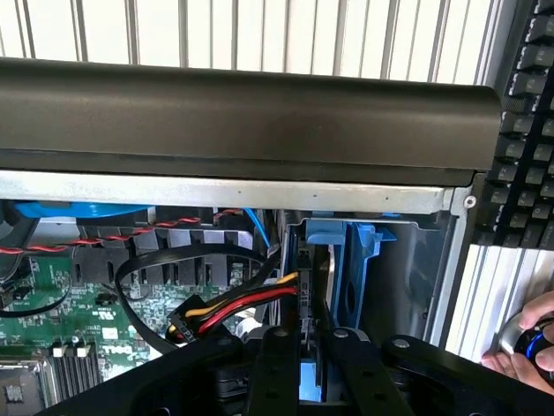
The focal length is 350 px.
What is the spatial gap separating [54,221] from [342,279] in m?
0.176

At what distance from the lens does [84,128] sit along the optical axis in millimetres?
120

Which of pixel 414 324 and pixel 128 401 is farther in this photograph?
pixel 414 324

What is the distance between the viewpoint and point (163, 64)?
274 millimetres

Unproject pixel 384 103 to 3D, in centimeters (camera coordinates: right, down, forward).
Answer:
(3.8, -3.7, 12.4)

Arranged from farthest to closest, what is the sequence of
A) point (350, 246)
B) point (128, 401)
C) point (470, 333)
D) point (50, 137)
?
point (470, 333), point (350, 246), point (50, 137), point (128, 401)

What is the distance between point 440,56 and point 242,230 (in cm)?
22.0

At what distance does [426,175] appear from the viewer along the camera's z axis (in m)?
0.132

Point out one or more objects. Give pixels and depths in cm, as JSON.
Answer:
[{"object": "blue-framed silver-grey disk", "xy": [349, 276], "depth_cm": 20.5}]

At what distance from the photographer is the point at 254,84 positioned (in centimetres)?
12.3

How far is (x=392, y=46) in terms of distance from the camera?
10.95 inches

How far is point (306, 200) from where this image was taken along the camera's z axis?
0.132 metres

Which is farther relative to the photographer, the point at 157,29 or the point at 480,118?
the point at 157,29

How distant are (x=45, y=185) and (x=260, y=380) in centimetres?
10.5

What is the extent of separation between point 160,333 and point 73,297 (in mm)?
83

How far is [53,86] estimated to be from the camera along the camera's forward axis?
118mm

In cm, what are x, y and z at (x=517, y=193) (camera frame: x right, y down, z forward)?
(19.9, -1.2, 28.5)

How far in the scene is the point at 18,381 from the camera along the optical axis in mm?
324
